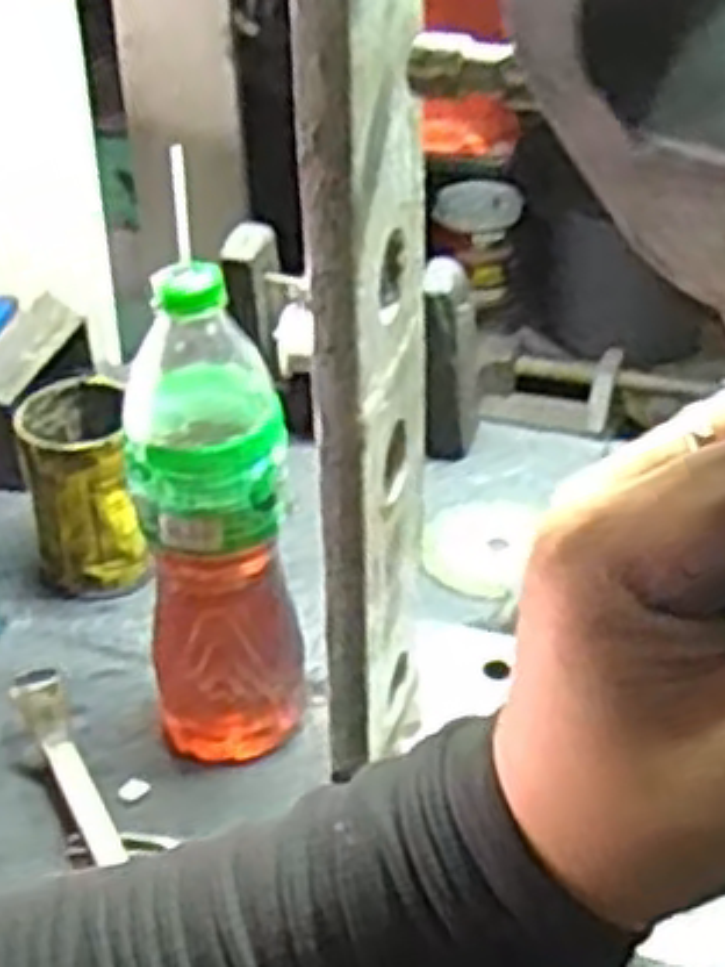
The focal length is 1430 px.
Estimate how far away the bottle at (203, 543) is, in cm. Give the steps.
Opposite edges: (190, 261), (229, 764)
Actual size: about 24.9 cm
Size in pixels = sqrt((229 - 190)^2 + (764 - 261)^2) = 505 px
Depth = focal length * actual size / size in pixels = 1430 * 24.9 / 505 = 70.5 cm
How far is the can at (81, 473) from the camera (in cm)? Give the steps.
Opposite edges: (64, 378), (99, 599)
Actual size: about 13.6 cm
Size in pixels = sqrt((99 - 64)^2 + (599 - 378)^2) = 224 px
Depth = focal length * actual size / size in pixels = 1430 * 13.6 / 224 = 86.8 cm
